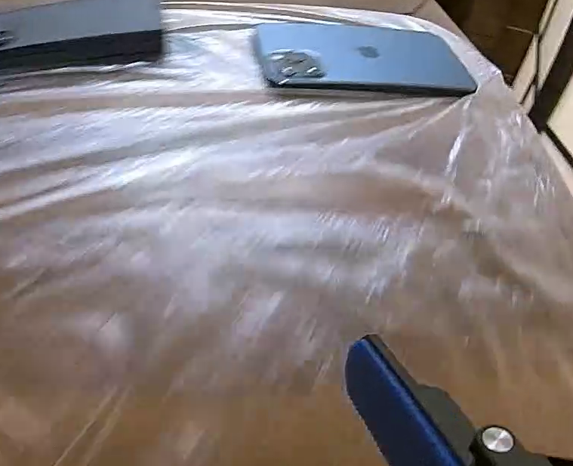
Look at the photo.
measured distance point (335, 89) to the dark phone at (365, 60): 0.039 metres
point (291, 458)-to-point (416, 25) depth gap: 0.193 metres
the dark phone at (365, 60) depth: 0.282 metres
viewer distance to point (422, 214): 0.215 metres
